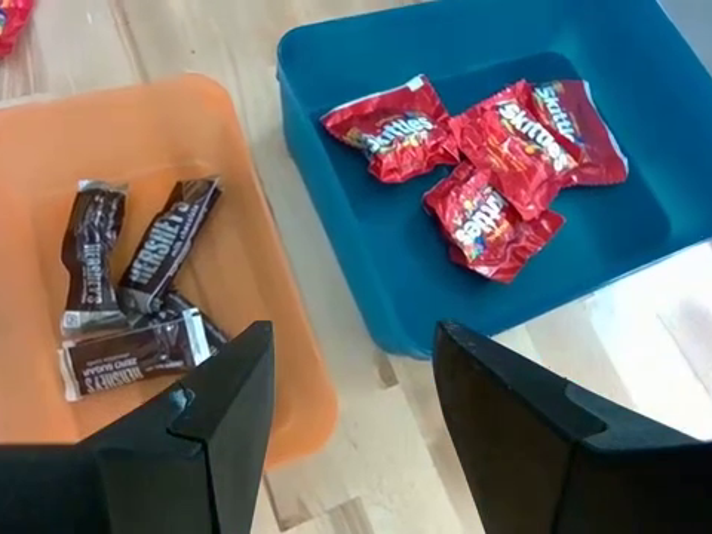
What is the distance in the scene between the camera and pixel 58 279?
247 millimetres

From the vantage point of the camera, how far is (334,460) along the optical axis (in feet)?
0.828

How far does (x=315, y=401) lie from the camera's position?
0.667ft

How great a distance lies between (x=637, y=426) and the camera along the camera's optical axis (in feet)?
0.214

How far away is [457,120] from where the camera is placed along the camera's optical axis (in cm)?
32.0

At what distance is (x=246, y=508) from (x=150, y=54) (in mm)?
312

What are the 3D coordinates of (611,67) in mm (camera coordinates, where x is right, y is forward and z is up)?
(183, 357, 144)

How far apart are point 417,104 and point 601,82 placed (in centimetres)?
14.6

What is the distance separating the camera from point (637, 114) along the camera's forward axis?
351mm

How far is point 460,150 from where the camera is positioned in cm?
31.5

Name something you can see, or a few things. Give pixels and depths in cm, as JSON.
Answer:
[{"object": "blue bin", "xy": [680, 223], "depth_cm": 34.1}, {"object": "orange bin", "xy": [12, 149], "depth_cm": 22.2}]

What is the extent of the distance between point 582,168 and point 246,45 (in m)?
0.241

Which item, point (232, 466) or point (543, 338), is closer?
point (232, 466)

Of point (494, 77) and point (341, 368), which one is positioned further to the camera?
point (494, 77)

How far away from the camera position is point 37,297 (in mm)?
240

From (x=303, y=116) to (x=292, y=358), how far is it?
12.1 cm

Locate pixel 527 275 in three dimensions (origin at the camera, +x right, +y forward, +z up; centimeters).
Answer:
(10.7, 31.1, -0.5)
